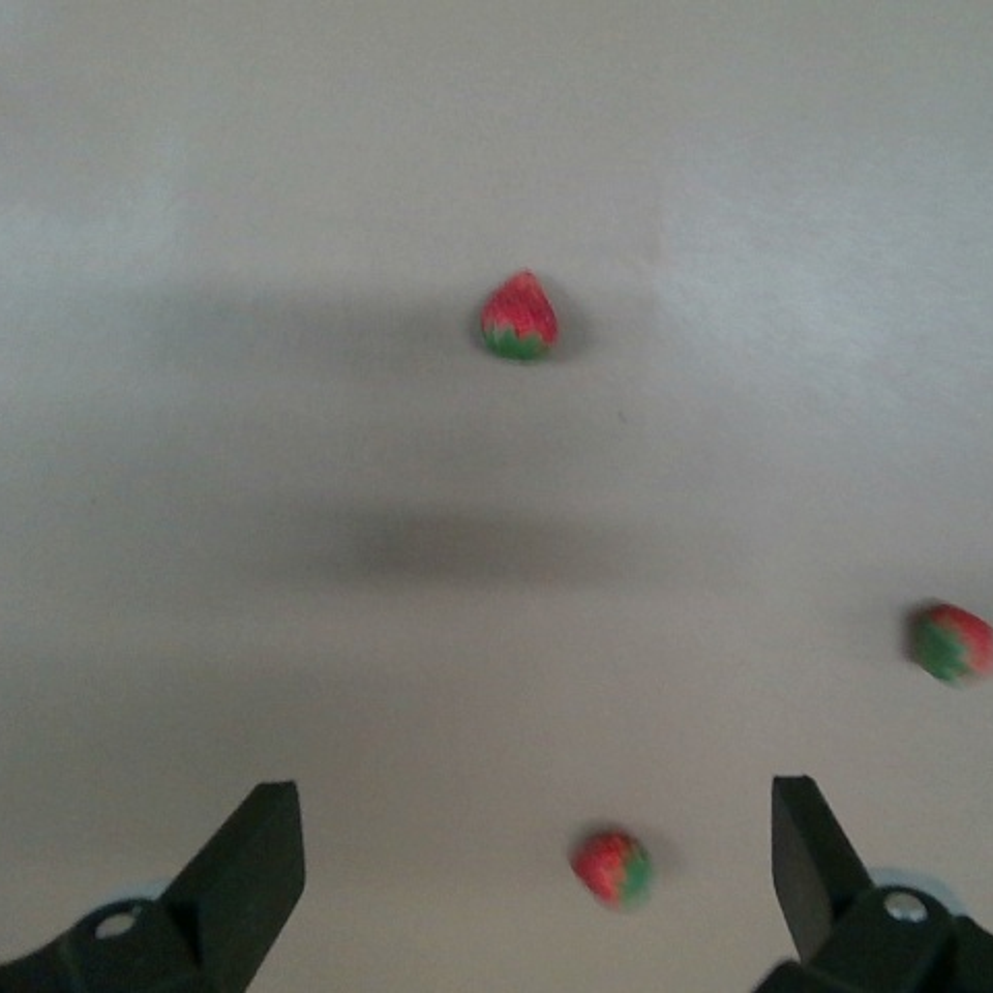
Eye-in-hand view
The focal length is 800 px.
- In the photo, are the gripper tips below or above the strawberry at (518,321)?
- below
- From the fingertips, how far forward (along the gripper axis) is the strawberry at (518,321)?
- ~16.7 cm
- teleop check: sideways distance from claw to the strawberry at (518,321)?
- 1.6 cm left
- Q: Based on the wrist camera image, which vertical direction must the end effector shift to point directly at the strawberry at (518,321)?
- up
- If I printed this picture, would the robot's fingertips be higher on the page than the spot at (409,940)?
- yes
